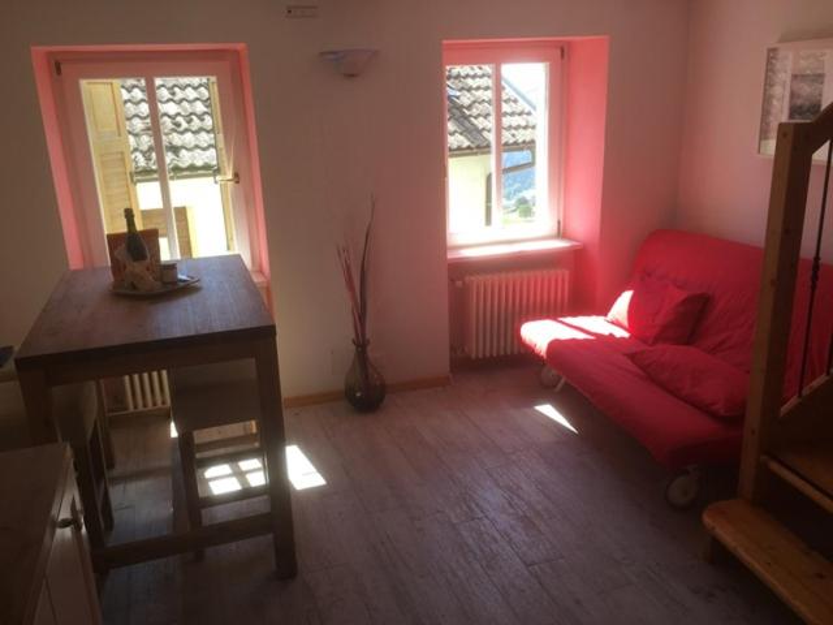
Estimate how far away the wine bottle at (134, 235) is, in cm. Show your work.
Opposite edges: (125, 207), (139, 262)
True span: about 20.5 cm
Span in pixels = sqrt((139 - 125)^2 + (262 - 207)^2) = 57 px
Focal length: about 710 px
Distance = focal length * true span / span in pixels = 710 * 20.5 / 57 = 255.4 cm
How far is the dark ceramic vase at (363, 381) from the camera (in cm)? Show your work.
Opposite edges: (365, 343), (365, 412)
True span: about 36.5 cm
Span in pixels = 412 - 343 = 69 px
Distance = focal length * true span / span in pixels = 710 * 36.5 / 69 = 375.6 cm
